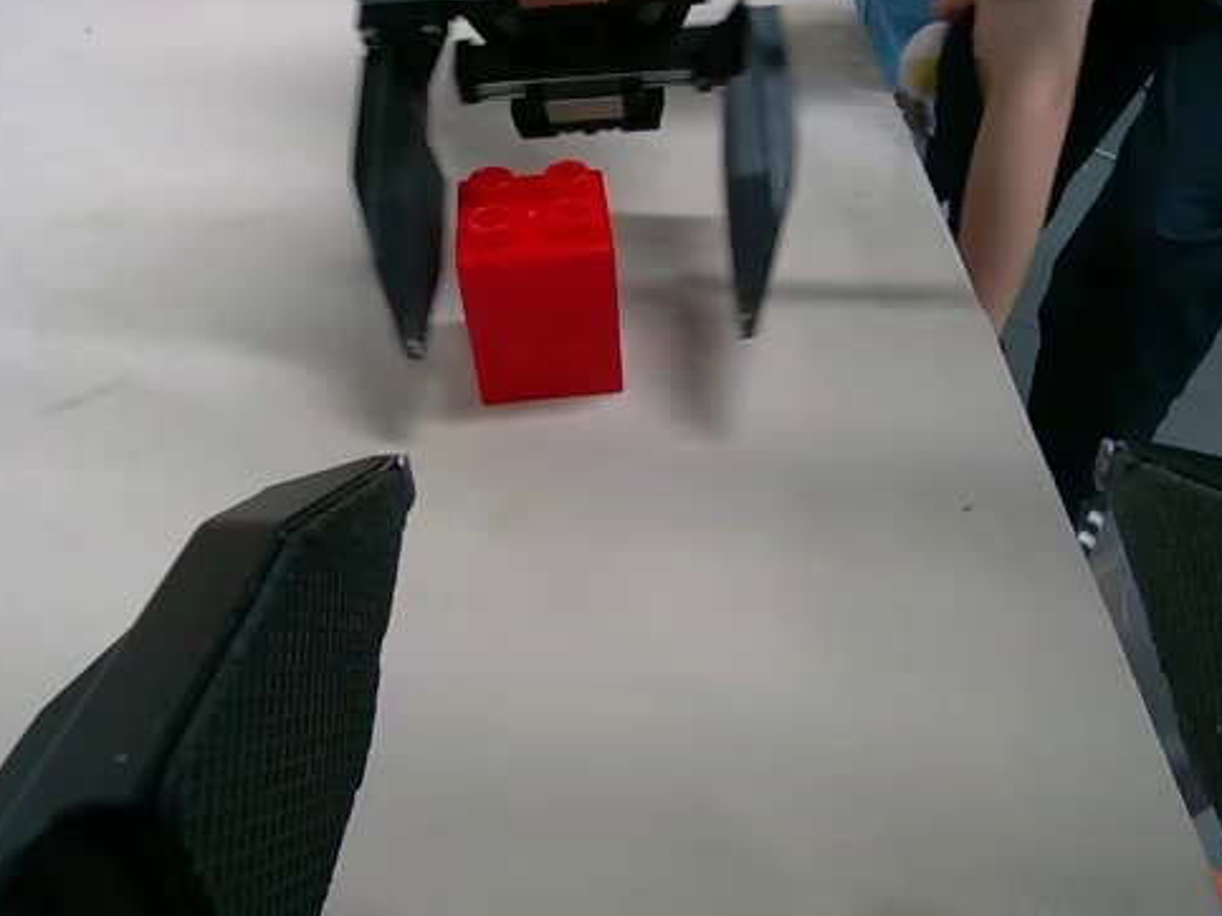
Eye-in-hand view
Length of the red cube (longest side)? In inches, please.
1.8 in.
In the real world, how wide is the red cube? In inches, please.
1.2 in.
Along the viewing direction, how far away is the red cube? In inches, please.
7.7 in.
